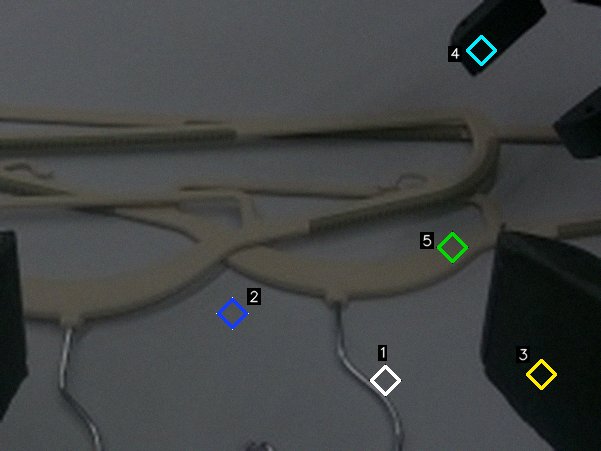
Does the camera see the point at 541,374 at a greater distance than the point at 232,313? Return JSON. {"value": false}
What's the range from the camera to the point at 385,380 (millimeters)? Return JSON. {"value_mm": 240}
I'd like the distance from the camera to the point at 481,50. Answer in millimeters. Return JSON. {"value_mm": 298}
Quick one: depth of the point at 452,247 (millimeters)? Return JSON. {"value_mm": 294}
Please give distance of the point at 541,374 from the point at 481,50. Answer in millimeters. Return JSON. {"value_mm": 232}
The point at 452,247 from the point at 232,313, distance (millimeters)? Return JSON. {"value_mm": 106}
